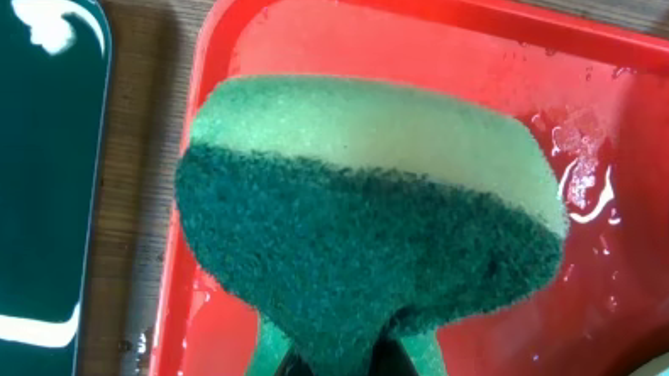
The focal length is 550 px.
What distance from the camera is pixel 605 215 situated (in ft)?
0.917

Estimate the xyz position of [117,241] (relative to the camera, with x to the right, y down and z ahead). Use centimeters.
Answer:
(-9.8, 2.4, 25.4)

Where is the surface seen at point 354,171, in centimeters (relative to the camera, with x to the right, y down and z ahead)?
(0.3, -0.2, 6.9)

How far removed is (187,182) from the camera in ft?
0.244

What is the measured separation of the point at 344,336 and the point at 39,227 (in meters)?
0.214

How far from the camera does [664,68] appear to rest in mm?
255

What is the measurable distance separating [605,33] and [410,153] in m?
0.212

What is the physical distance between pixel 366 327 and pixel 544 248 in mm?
26

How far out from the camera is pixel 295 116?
72 millimetres

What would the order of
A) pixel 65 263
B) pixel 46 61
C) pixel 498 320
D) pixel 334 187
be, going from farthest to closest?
pixel 498 320, pixel 65 263, pixel 46 61, pixel 334 187

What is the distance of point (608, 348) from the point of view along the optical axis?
305 millimetres

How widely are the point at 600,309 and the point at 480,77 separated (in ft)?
0.485

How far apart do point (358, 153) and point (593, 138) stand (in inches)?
9.20

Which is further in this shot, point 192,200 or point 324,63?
point 324,63

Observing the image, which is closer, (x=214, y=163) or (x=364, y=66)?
(x=214, y=163)

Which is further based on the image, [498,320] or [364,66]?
[498,320]

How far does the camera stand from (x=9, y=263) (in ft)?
0.817

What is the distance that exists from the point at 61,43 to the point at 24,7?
0.74 inches

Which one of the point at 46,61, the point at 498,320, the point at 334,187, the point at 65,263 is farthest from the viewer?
the point at 498,320

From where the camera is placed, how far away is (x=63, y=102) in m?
0.231

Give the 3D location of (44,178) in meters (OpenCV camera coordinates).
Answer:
(-0.125, -0.004, 0.240)

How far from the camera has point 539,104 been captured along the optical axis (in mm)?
257

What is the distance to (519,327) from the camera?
0.961 ft
